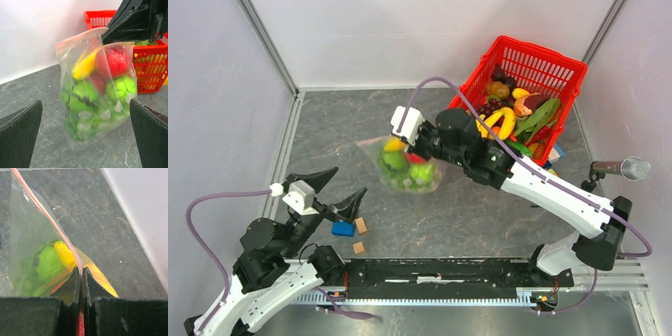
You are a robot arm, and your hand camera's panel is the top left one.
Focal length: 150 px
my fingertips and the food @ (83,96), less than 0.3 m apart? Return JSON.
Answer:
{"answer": true}
